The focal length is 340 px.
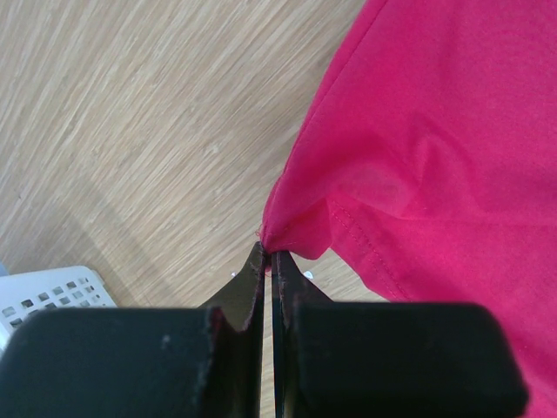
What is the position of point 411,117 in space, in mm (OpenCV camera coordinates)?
(72, -51, 186)

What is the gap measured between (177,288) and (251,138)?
0.497ft

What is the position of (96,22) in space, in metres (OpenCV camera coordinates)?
(-0.140, -0.144, 0.258)

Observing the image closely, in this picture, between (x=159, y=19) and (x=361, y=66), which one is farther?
(x=159, y=19)

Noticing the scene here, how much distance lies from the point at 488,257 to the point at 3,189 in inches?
17.80

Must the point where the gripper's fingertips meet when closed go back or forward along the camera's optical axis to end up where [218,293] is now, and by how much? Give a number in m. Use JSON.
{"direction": "back", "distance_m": 0.057}

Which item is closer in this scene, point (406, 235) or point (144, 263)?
point (406, 235)

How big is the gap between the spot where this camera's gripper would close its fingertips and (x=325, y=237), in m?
0.063

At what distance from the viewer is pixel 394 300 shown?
21.0 cm

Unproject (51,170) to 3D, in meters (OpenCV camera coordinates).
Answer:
(-0.218, -0.039, 0.324)

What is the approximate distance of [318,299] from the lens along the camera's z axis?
8.7 centimetres

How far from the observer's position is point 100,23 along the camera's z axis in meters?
0.257

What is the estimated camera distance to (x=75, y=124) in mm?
295

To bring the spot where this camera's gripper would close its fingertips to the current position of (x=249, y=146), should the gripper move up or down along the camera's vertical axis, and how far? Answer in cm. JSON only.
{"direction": "up", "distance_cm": 6.2}

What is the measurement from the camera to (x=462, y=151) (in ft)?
0.594

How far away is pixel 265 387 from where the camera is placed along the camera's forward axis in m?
0.281

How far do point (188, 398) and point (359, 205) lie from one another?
0.611 feet

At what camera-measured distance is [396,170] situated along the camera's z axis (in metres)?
0.192

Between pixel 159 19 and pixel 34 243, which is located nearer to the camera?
pixel 159 19

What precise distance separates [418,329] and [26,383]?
35 mm

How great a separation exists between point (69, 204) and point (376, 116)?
0.295 m

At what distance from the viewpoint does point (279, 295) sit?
0.092 metres

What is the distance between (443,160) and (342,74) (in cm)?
7.2

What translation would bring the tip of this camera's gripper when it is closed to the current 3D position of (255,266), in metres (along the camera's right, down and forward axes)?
(-0.005, 0.001, -0.032)

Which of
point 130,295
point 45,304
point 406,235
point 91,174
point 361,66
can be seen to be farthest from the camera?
point 130,295

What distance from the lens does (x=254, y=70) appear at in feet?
0.714

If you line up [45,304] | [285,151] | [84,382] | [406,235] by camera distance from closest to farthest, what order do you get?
[84,382]
[406,235]
[285,151]
[45,304]
